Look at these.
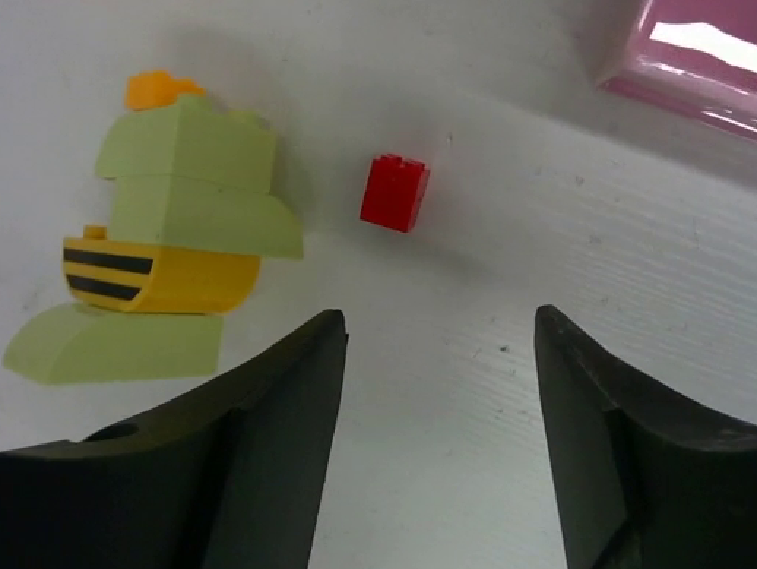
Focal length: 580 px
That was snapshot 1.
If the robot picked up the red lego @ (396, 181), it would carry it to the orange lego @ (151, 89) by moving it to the left in the frame.
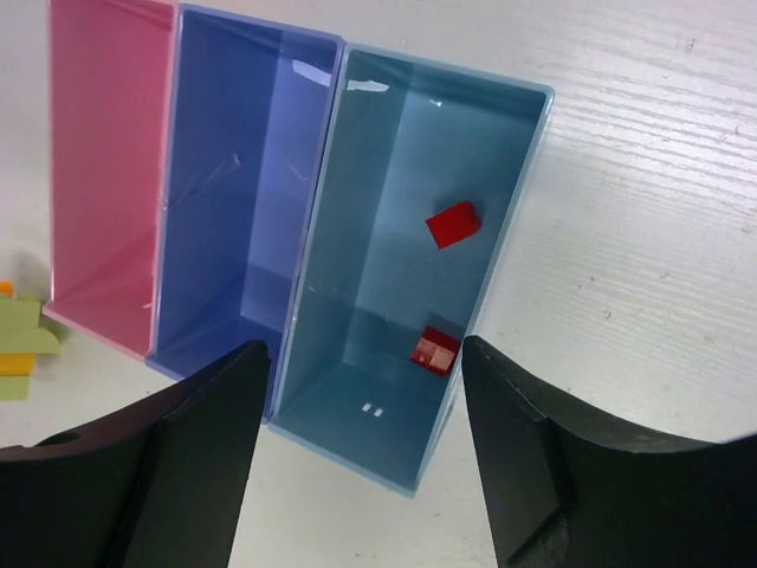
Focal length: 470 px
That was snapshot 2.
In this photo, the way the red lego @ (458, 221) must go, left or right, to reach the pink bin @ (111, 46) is left.
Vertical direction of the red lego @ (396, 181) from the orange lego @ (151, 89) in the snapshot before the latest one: down
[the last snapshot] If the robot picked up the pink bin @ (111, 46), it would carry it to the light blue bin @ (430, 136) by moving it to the right in the frame.
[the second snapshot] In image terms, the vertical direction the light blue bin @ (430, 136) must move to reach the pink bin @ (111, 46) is up.
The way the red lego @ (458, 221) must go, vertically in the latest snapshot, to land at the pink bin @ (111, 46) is up.
